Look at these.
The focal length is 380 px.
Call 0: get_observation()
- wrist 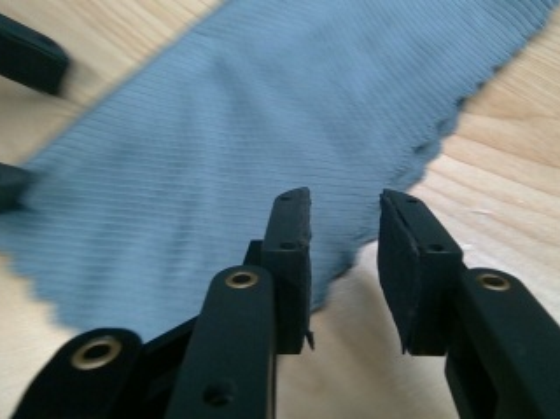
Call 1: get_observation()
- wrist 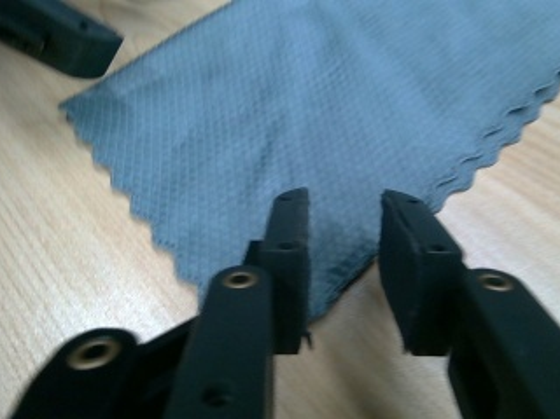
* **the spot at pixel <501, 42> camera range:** 14.8 cm
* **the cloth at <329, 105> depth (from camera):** 14.0 cm
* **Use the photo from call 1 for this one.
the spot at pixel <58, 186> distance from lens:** 13.7 cm
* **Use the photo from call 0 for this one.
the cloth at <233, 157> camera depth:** 14.4 cm
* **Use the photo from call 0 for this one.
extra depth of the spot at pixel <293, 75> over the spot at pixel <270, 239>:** 8.8 cm
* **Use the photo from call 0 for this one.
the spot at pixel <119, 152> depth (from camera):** 15.5 cm
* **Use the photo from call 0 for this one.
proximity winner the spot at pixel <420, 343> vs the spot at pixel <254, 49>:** the spot at pixel <420, 343>
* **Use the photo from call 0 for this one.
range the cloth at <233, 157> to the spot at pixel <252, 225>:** 2.9 cm
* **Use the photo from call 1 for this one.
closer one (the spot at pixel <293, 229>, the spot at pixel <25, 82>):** the spot at pixel <293, 229>
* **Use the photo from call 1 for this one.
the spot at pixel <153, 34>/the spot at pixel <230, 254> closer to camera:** the spot at pixel <230, 254>
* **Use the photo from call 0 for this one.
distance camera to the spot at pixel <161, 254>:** 13.2 cm
